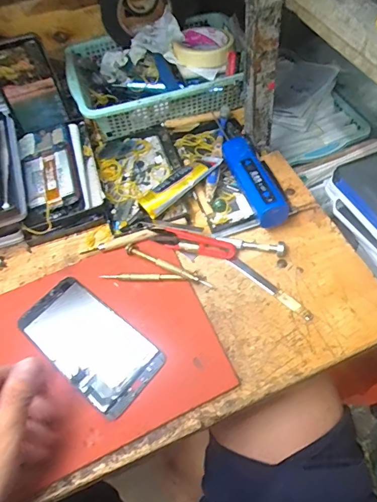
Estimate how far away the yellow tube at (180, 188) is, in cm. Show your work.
Edge pixels: (144, 211), (212, 156)
Physical size across the view ≈ 11.1 cm
Apparent size = √((212 − 144)² + (211 − 156)²) = 87 px
Focal length ≈ 390 px
Depth = focal length × physical size ÷ apparent size = 390 × 11.1 ÷ 87 = 49.8 cm
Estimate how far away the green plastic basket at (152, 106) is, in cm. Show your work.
Edge pixels: (81, 115), (243, 73)
Physical size across the view ≈ 25.7 cm
Apparent size = √((243 − 81)² + (115 − 73)²) = 167 px
Depth = focal length × physical size ÷ apparent size = 390 × 25.7 ÷ 167 = 60.0 cm
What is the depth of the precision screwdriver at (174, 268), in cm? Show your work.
Edge pixels: (126, 247), (213, 286)
Physical size across the view ≈ 10.7 cm
Apparent size = √((213 − 126)² + (286 − 247)²) = 95 px
Depth = focal length × physical size ÷ apparent size = 390 × 10.7 ÷ 95 = 43.9 cm
